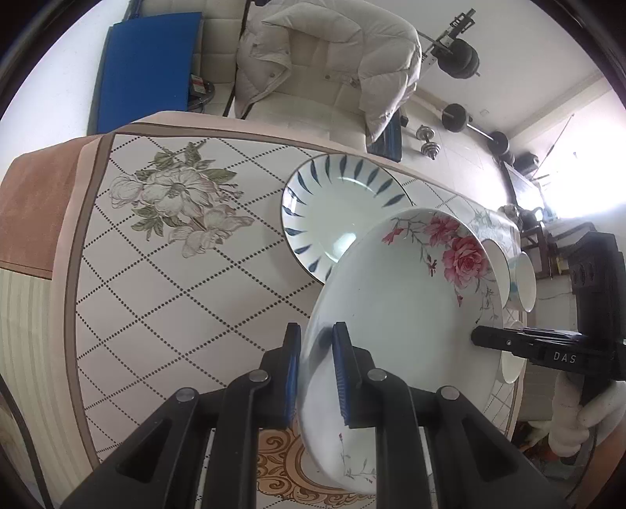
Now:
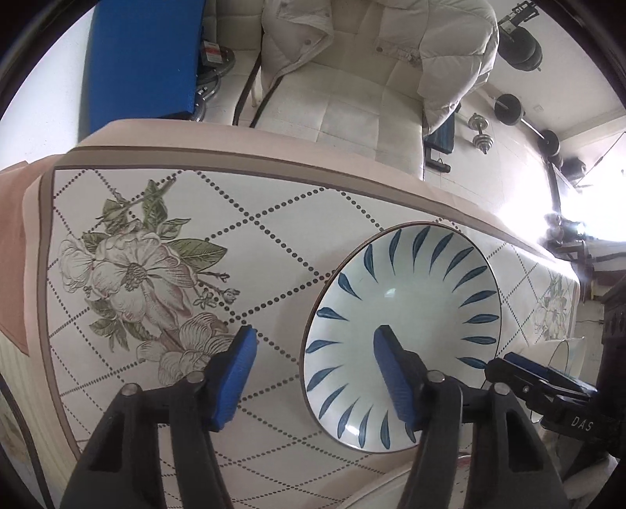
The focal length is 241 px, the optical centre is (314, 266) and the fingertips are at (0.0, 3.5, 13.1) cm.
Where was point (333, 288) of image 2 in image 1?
[295, 181]
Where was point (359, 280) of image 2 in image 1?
[310, 183]
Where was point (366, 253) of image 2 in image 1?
[311, 167]
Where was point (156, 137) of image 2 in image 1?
[191, 121]
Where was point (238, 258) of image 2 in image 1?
[242, 177]
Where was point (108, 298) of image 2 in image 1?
[153, 204]
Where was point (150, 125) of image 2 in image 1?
[185, 115]
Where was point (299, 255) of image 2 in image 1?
[276, 175]
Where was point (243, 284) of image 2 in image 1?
[245, 189]
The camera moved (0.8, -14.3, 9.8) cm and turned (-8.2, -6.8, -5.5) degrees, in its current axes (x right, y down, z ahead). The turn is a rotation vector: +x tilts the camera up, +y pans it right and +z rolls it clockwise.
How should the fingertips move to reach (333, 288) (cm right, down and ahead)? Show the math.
Match in image 1: (295, 181)
Lens distortion: small
With the camera's turn undone = (295, 181) rotated by (8.2, 6.8, 5.5) degrees = (334, 140)
Shift in y = 140 - 288 = -148 px
Pixels from centre = 140 - 266 = -126 px
Depth = (focal length * move down - pixels from centre * move ahead) / shift = (241 * (-14.3) - (-126) * 9.8) / (-148) = (-3446.3 - (-1234.8)) / (-148) = -2211.5 / (-148) = 14.9 cm
Right of the camera = (x - centre x) * depth / focal length = (333 - 314) * 14.9 / 241 = 1.2 cm
Down from the camera = (y - centre y) * depth / focal length = (288 - 266) * 14.9 / 241 = 1.4 cm
Offset = (right, down, depth) - fingertips = (1.2, 1.4, 14.9) - (0.0, 3.5, 13.1) = (1.2, -2.1, 1.8) cm
Between the fingers? no
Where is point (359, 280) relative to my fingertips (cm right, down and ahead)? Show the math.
Match in image 1: (310, 183)
Lens distortion: small
With the camera's turn undone = (310, 183) rotated by (8.2, 6.8, 5.5) degrees = (350, 143)
Shift in y = 143 - 280 = -137 px
Pixels from centre = 143 - 266 = -123 px
Depth = (focal length * move down - pixels from centre * move ahead) / shift = (241 * (-14.3) - (-123) * 9.8) / (-137) = (-3446.3 - (-1205.4)) / (-137) = -2240.9 / (-137) = 16.4 cm
Right of the camera = (x - centre x) * depth / focal length = (359 - 314) * 16.4 / 241 = 3.1 cm
Down from the camera = (y - centre y) * depth / focal length = (280 - 266) * 16.4 / 241 = 1.0 cm
Offset = (right, down, depth) - fingertips = (3.1, 1.0, 16.4) - (0.0, 3.5, 13.1) = (3.1, -2.5, 3.3) cm
Between the fingers? no
